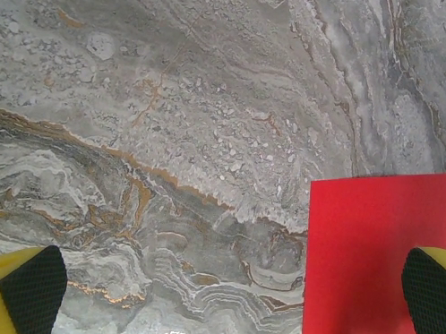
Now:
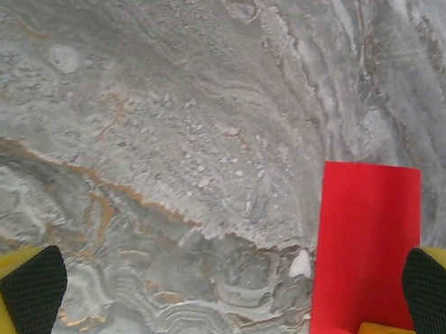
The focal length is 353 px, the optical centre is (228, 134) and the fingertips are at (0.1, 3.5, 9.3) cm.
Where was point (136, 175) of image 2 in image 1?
[171, 158]
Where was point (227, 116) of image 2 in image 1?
[257, 101]
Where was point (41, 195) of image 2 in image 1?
[83, 178]
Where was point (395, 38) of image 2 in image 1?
[425, 20]
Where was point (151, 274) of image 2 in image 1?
[187, 255]
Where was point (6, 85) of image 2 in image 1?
[49, 72]
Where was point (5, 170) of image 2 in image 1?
[50, 153]
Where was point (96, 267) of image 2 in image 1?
[135, 247]
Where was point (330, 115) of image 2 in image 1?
[360, 100]
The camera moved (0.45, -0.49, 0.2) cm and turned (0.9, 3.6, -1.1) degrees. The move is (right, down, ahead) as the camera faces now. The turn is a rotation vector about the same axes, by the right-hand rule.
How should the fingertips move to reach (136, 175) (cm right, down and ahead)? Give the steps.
In image 1: (171, 158)
Lens distortion: small
Without the rotation = (171, 158) rotated by (-0.9, -3.6, 1.1) degrees = (147, 163)
Shift in y = 163 - 175 = -12 px
Pixels from centre = 163 - 134 = 29 px
Depth = (focal length · move down - pixels from centre · move ahead) / shift = (353 · (-0.49) - 29 · 0.2) / (-12) = (-172.97 - 5.8) / (-12) = -178.77 / (-12) = 14.9 cm
Right of the camera = (x - centre x) · depth / focal length = (136 - 228) · 14.9 / 353 = -3.9 cm
Down from the camera = (y - centre y) · depth / focal length = (175 - 134) · 14.9 / 353 = 1.7 cm
Offset = (right, down, depth) - fingertips = (-3.9, 1.7, 14.9) - (0.1, 3.5, 9.3) = (-4.0, -1.8, 5.6) cm
Between the fingers? no
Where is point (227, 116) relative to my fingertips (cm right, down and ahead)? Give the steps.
In image 1: (257, 101)
Lens distortion: small
Without the rotation = (257, 101) rotated by (-0.9, -3.6, 1.1) degrees = (235, 107)
Shift in y = 107 - 116 = -9 px, too small to triangulate
Estimated depth ≈ 18.0 cm
Right of the camera = (x - centre x) · depth / focal length = (227 - 228) · 18.0 / 353 = -0.1 cm
Down from the camera = (y - centre y) · depth / focal length = (116 - 134) · 18.0 / 353 = -0.9 cm
Offset = (right, down, depth) - fingertips = (-0.1, -0.9, 18.0) - (0.1, 3.5, 9.3) = (-0.2, -4.4, 8.7) cm
Between the fingers? no
